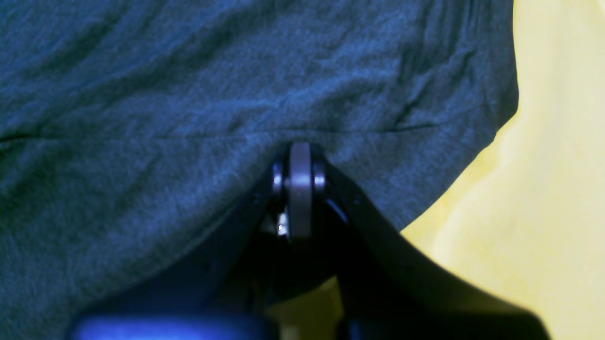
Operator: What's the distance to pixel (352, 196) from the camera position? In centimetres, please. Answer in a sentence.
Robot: The range from the camera to pixel (352, 196) is 8.3 cm.
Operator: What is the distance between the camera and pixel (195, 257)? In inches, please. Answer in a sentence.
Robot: Along the camera's viewing axis, pixel (195, 257) is 2.4 in out.
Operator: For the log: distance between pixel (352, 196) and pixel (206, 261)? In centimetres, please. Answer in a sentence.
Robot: Pixel (206, 261) lies at a distance from pixel (352, 196) of about 4.7 cm.
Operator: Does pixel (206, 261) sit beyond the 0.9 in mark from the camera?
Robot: yes
